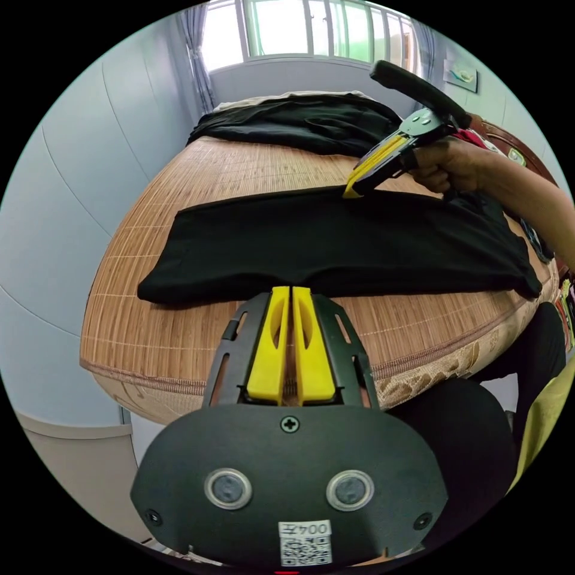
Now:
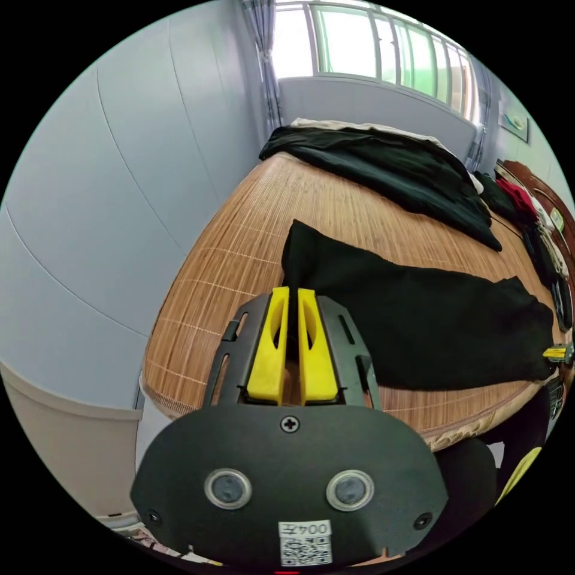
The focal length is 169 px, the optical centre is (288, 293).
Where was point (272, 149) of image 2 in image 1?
[194, 135]
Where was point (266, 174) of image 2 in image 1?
[181, 159]
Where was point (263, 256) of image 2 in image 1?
[164, 224]
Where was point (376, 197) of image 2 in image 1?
[287, 150]
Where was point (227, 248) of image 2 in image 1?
[135, 227]
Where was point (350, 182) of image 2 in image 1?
[263, 145]
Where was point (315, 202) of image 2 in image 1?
[222, 169]
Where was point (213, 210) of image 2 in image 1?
hidden
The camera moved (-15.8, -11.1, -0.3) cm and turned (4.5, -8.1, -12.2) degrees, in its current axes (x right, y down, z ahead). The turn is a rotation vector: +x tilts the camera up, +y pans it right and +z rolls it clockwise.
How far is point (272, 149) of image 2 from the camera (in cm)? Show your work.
Same point in image 1: (194, 135)
Lens distortion: too large to triangulate
Estimated depth ≈ 74.5 cm
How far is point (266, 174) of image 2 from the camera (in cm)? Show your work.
Same point in image 1: (181, 159)
Lens distortion: too large to triangulate
Estimated depth ≈ 57.8 cm
